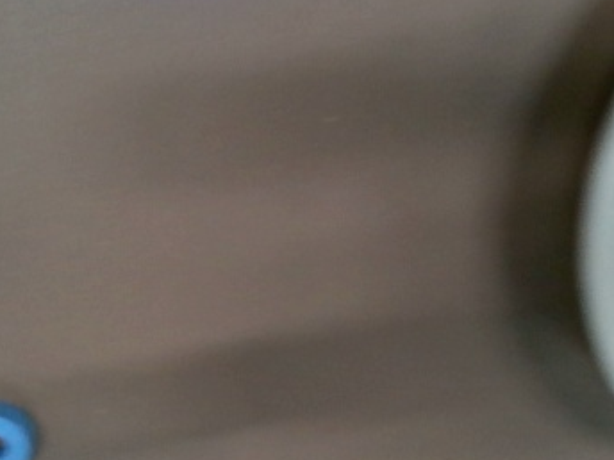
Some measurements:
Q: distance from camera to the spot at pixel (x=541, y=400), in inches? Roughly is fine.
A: 9
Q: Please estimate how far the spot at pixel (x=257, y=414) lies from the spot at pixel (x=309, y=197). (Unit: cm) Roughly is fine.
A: 8
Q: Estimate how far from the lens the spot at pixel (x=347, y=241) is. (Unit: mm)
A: 214
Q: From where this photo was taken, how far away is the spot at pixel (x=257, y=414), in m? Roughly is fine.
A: 0.23
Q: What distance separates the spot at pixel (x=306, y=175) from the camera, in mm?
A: 206
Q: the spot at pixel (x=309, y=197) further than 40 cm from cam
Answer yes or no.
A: No
